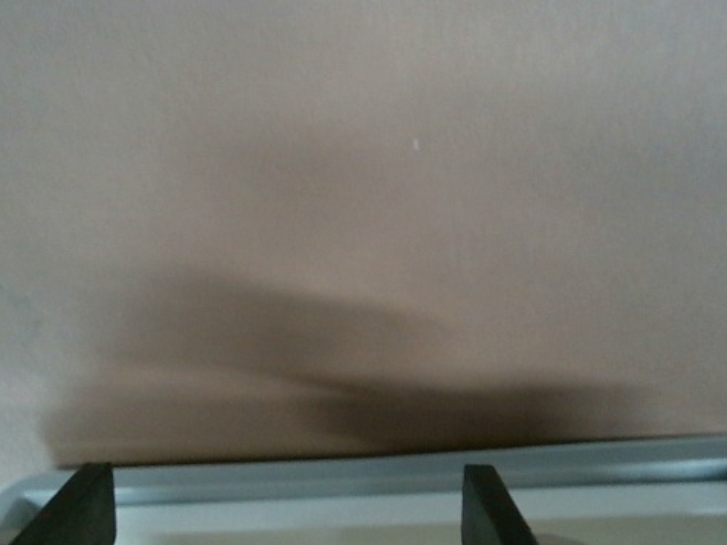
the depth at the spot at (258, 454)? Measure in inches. Roughly 8.9 in.
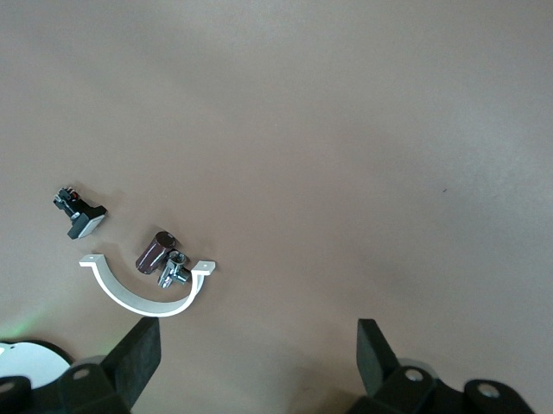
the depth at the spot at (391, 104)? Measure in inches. Roughly 13.8 in.
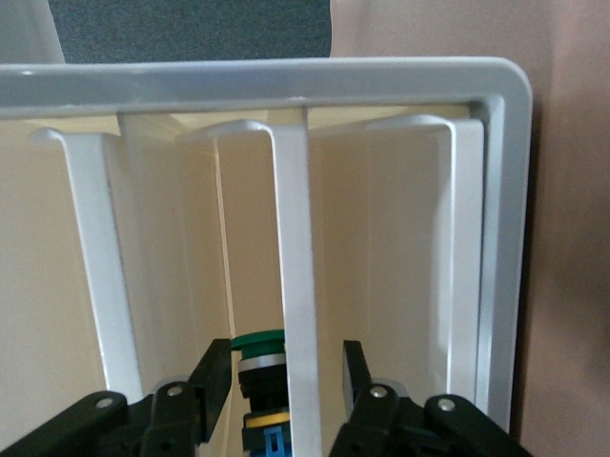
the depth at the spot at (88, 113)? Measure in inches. Roughly 4.5 in.
